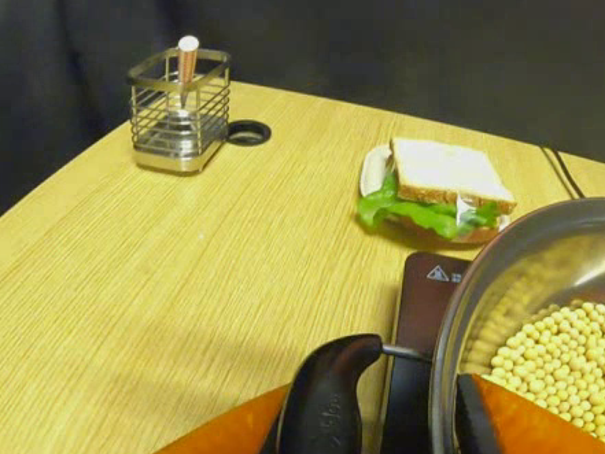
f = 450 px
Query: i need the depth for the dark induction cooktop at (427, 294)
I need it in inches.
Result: roughly 10.2 inches
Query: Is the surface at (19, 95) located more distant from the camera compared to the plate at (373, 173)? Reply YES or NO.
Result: YES
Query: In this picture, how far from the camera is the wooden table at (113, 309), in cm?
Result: roughly 29.3 centimetres
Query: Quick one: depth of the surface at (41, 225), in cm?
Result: roughly 35.2 centimetres
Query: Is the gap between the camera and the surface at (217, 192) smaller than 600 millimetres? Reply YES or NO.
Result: YES
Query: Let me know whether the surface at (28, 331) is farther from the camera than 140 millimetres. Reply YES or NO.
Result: YES
